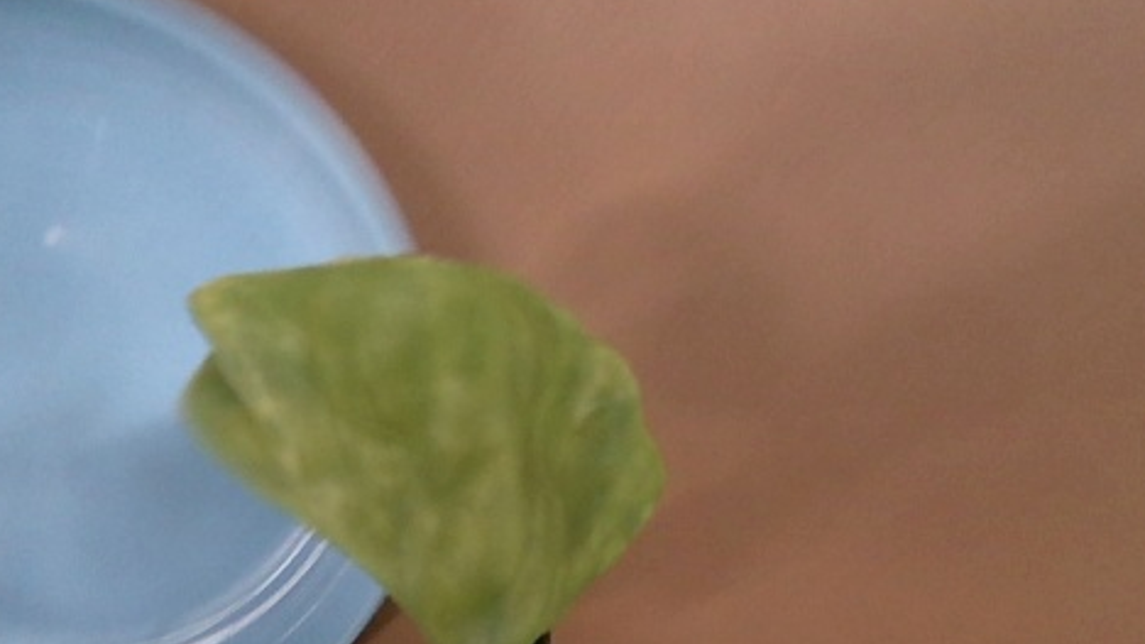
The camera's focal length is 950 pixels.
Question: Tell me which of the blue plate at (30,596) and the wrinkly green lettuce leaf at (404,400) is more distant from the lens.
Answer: the blue plate

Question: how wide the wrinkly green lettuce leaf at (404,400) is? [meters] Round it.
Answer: 0.06m

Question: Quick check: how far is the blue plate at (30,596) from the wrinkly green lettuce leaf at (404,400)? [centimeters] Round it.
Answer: 17cm

